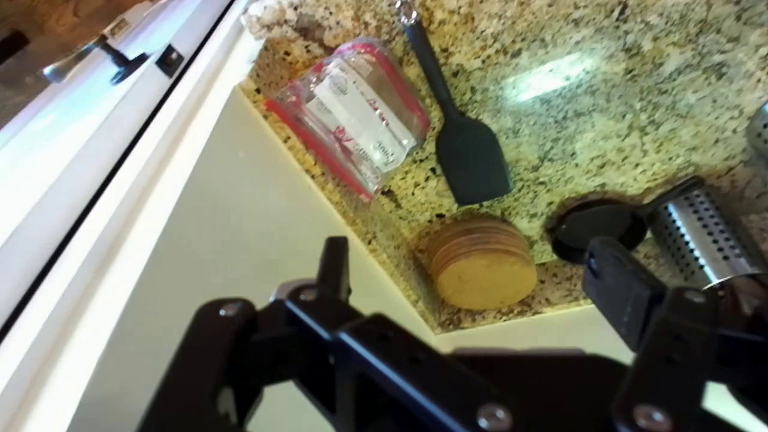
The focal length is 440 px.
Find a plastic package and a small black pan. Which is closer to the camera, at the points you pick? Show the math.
Plastic package: at (350, 107), depth ≈ 53.3 cm
Small black pan: at (603, 218), depth ≈ 74.5 cm
Comparison: 53.3 < 74.5
Closer to the camera: plastic package
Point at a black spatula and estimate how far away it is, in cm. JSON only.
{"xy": [470, 156], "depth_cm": 65.8}
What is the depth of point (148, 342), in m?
0.306
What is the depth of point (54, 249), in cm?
39.1
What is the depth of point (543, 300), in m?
0.822
